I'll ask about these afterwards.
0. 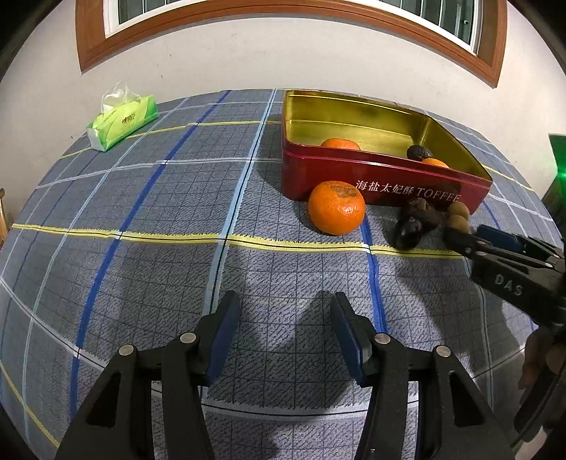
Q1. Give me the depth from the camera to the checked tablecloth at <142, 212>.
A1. 0.171m or so.

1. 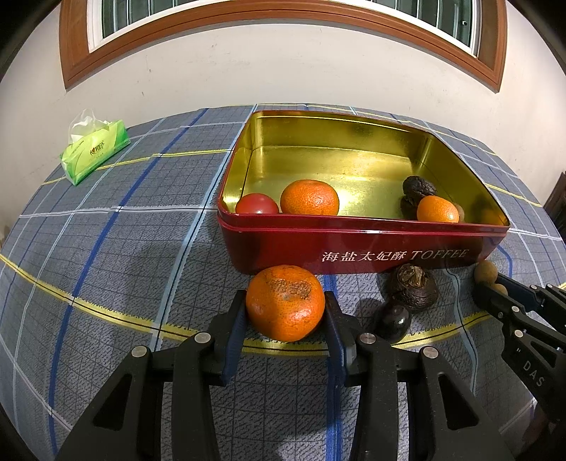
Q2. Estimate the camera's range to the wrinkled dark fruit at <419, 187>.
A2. That's 0.169m.

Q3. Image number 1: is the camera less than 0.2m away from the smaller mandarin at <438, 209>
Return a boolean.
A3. True

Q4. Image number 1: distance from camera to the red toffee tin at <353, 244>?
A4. I'd say 0.116m.

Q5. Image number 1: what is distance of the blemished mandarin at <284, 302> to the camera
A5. Somewhere near 0.096m.

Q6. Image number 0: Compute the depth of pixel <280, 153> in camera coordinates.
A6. 0.230m from the camera.

